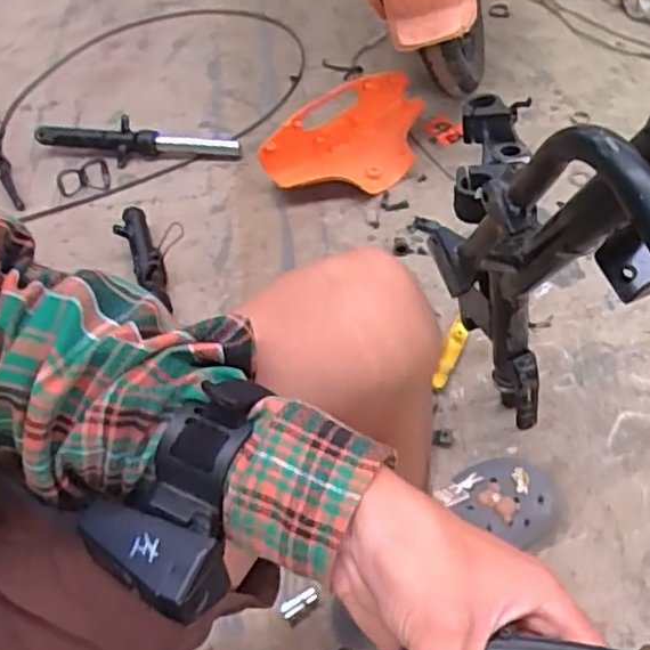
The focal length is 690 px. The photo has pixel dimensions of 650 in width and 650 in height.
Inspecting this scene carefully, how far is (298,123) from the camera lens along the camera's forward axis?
1060 millimetres

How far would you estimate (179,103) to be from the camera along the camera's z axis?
122.3 cm

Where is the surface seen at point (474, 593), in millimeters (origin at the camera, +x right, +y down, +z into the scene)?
(58, 104, 261)

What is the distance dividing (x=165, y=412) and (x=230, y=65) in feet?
3.507

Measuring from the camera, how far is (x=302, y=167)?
3.544 feet

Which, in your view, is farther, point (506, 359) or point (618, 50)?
point (618, 50)

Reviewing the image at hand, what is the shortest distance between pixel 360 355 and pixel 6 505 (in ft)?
0.691

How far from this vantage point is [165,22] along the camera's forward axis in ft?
4.288

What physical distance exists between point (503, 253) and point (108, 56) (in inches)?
37.79

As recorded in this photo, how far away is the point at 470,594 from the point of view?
259 mm

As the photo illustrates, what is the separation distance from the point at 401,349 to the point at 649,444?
1.778ft

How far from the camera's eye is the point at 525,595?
26.9 centimetres

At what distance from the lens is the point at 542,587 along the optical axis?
10.84 inches

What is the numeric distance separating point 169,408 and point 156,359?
0.025 metres

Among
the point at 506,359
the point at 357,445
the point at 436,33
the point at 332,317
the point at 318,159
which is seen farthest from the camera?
the point at 318,159

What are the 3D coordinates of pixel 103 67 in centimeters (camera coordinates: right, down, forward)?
(-39.1, -45.7, 127.6)

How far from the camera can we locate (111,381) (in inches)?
12.95

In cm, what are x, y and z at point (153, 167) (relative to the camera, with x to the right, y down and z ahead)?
(-27.6, -25.6, 115.5)

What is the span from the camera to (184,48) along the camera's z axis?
1292 mm

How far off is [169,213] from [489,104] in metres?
0.592

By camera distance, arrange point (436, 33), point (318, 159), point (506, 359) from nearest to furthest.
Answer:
point (506, 359)
point (436, 33)
point (318, 159)

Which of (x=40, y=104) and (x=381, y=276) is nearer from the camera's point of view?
(x=381, y=276)

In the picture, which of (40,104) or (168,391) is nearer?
(168,391)
